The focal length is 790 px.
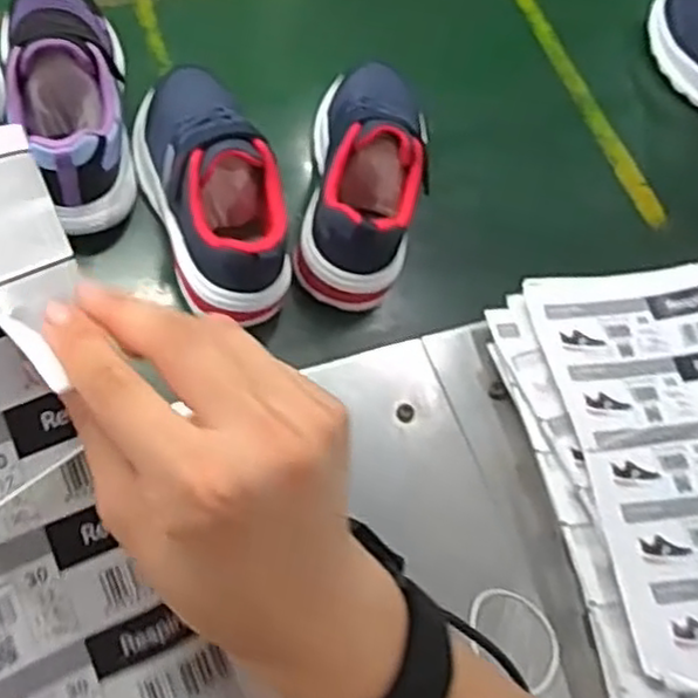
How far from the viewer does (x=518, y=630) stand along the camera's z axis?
20.41 inches

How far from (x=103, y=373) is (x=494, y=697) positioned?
248mm

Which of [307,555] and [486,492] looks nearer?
[307,555]

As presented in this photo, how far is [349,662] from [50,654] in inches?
4.06

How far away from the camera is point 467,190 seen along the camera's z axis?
0.700 m

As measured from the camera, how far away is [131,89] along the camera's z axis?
0.630m

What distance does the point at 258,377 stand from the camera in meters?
0.237

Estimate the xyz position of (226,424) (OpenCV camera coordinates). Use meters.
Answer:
(-0.036, 0.021, 0.227)

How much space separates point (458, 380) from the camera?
0.569 meters

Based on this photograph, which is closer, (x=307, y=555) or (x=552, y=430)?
(x=307, y=555)

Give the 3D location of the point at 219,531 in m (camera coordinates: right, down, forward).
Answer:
(-0.037, 0.048, 0.220)

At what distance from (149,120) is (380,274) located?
0.209 metres

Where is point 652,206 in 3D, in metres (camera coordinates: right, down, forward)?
(0.229, -0.118, 0.683)

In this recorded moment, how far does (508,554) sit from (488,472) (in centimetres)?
4.8

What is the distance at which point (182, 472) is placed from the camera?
21.4 cm

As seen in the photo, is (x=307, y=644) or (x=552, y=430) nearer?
(x=307, y=644)

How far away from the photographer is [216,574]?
0.236 meters

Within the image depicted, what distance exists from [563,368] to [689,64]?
339mm

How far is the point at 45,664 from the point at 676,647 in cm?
36.2

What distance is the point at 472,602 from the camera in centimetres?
51.8

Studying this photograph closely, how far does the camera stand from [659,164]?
0.756 m
